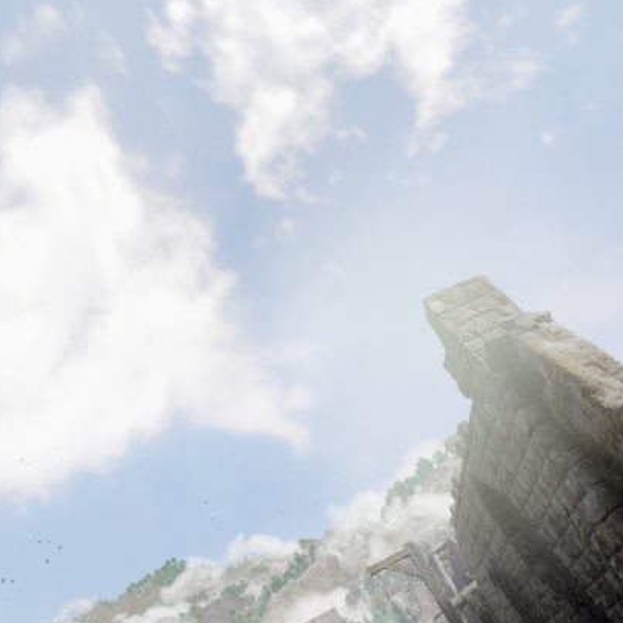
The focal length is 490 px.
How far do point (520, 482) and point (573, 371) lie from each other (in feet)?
13.6

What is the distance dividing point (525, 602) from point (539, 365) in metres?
9.41

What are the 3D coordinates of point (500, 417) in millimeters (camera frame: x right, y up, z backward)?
(3235, -1903, -8911)

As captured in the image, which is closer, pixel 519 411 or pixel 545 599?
pixel 519 411

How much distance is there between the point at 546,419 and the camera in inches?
314

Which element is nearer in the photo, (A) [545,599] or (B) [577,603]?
(B) [577,603]

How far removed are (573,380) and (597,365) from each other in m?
0.49

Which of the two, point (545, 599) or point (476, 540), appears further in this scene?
point (476, 540)

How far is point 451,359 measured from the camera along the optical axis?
32.0ft

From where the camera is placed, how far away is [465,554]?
1732 cm

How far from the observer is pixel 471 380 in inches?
368

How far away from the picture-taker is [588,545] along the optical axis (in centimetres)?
884

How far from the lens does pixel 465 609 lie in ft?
136

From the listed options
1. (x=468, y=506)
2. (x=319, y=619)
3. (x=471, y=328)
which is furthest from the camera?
(x=319, y=619)

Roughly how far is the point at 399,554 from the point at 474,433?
5.12 metres

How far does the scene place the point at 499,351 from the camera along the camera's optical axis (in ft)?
28.2

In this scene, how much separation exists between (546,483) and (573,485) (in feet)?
2.58

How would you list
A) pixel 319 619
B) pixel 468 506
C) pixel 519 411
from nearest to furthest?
pixel 519 411 < pixel 468 506 < pixel 319 619

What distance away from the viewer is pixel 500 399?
8.60 meters

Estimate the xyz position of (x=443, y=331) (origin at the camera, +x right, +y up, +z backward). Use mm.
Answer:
(2406, -428, -9515)

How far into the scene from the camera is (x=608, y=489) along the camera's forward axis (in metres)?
7.22

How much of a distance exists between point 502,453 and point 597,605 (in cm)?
315

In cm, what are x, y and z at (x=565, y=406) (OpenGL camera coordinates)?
(358, -141, -743)
